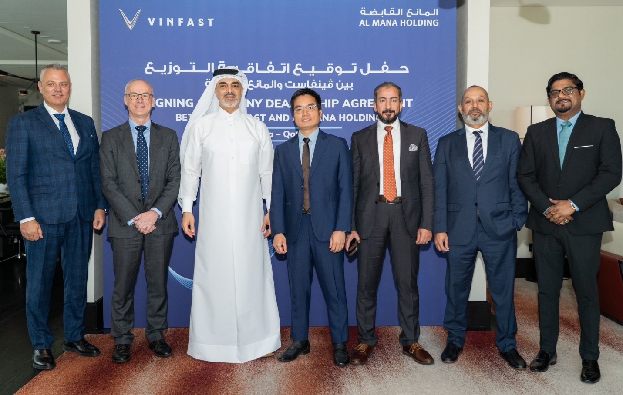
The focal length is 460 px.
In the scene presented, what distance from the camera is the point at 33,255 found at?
122 inches

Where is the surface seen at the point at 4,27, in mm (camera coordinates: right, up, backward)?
(-5395, 2992, -8055)

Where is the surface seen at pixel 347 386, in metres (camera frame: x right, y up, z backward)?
(0.22, -1.15, -2.79)

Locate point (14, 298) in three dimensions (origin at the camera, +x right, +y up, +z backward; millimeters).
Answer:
(-3174, -1080, -4898)

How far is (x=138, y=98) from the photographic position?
3234 mm

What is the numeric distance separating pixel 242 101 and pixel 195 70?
2.15ft

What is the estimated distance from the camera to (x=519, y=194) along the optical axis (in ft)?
10.1

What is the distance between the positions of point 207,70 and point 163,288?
69.5 inches

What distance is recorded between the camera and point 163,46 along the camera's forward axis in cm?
373

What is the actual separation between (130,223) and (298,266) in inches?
46.5

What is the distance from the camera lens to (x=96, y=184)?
3.32 m

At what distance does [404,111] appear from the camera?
382 centimetres

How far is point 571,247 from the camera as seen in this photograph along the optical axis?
2908 mm

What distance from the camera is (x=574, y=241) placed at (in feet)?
9.52

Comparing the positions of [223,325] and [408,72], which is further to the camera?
[408,72]

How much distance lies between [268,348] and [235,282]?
0.54 metres

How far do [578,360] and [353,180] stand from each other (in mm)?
1987

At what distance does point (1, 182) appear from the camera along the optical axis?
6891mm

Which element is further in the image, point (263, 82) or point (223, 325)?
point (263, 82)

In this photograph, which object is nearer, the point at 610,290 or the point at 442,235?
the point at 442,235

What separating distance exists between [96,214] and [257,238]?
1.20m
